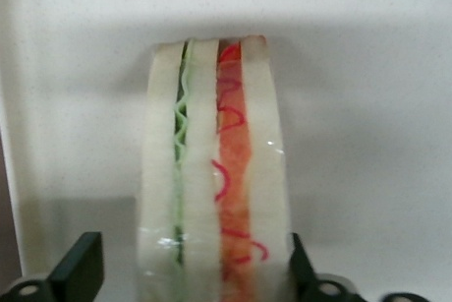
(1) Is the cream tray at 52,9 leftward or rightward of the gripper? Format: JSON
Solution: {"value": "left"}
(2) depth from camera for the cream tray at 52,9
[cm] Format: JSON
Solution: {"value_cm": 15.7}
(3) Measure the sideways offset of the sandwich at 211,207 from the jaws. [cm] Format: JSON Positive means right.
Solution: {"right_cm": 0.9}
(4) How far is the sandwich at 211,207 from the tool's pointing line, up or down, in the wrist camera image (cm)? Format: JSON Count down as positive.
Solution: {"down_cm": -3.1}
